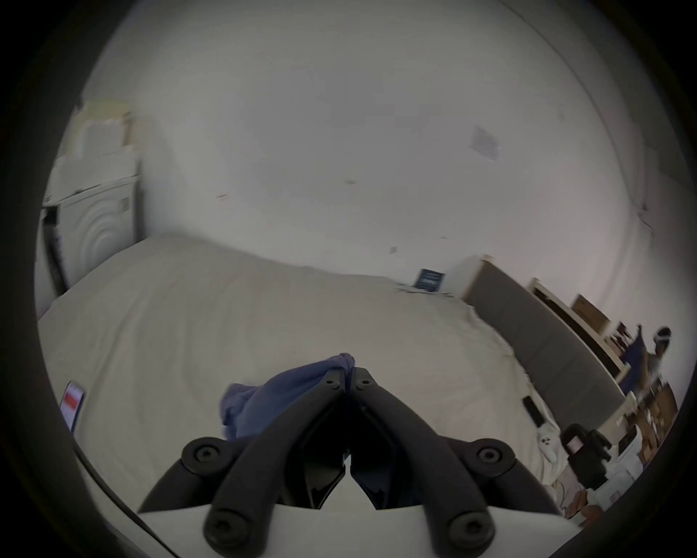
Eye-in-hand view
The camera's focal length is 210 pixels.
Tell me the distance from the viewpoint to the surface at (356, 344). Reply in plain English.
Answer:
That's 64.8 cm.
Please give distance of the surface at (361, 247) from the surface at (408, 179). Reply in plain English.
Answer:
approx 43.9 cm
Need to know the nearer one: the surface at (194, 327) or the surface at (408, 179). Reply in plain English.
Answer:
The surface at (194, 327), it seems.
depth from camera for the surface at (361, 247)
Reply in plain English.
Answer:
109.6 cm from the camera.
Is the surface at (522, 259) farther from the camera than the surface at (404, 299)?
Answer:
yes
